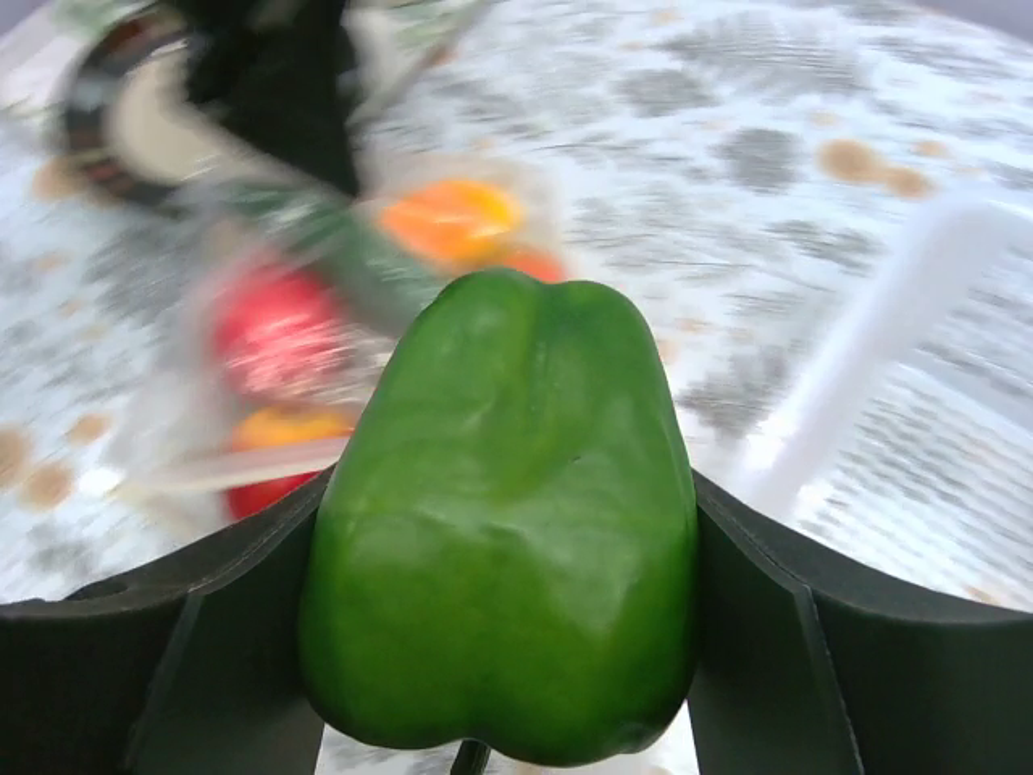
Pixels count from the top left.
Operator: What's the range from the camera to the green pepper at x=501, y=588, in centimetres? No need to be exact.
Robot: 9 centimeters
Operator: width of the green pepper at x=501, y=588, in centimetres? No need to be exact.
Robot: 6 centimeters
